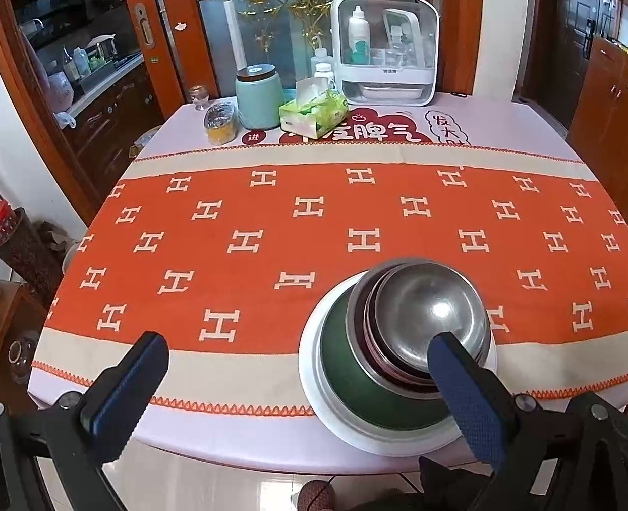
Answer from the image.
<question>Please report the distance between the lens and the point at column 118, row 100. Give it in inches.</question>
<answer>55 in</answer>
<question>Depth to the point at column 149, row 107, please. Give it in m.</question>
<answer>1.72 m</answer>
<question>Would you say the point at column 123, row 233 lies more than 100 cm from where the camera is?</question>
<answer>nope</answer>
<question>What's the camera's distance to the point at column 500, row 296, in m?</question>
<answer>0.37 m</answer>
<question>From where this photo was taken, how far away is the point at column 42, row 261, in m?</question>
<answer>1.05 m</answer>
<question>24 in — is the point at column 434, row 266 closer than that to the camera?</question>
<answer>yep</answer>
